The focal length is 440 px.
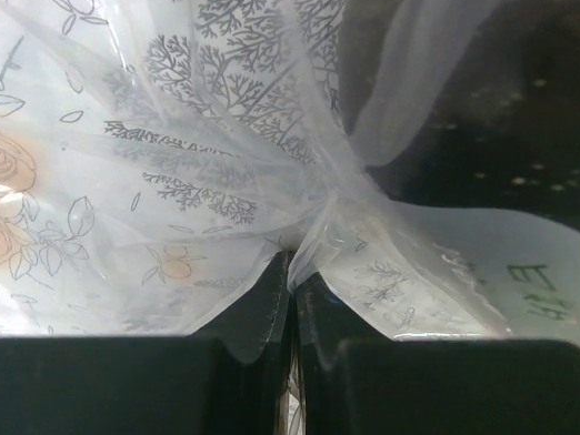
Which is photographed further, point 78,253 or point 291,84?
point 78,253

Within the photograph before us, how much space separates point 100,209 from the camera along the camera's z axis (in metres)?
0.141

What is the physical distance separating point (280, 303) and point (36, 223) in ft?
0.326

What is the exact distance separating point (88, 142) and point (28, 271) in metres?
0.076

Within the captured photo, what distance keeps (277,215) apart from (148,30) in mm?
65

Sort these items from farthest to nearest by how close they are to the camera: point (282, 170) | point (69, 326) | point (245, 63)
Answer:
point (69, 326)
point (282, 170)
point (245, 63)

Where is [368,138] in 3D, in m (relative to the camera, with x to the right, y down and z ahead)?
(0.021, -0.021, 0.116)

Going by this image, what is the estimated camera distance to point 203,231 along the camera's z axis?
5.75 inches

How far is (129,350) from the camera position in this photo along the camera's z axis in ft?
0.109

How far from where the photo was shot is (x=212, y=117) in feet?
0.375

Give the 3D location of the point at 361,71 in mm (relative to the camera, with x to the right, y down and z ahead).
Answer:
(17, -35, 104)

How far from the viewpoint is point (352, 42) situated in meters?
0.098

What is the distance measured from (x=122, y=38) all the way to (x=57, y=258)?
9.5 cm

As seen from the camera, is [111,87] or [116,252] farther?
[116,252]

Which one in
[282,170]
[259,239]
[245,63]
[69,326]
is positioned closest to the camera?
[245,63]

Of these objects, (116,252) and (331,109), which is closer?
(331,109)

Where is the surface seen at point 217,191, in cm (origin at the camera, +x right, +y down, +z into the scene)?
(-2.2, -0.8, 13.4)

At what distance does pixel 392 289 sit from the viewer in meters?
0.157

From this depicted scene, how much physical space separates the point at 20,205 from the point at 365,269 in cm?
11.6

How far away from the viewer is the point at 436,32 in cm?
9.8

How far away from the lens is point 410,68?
10.4 cm

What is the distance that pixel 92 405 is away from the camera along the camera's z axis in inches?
1.21
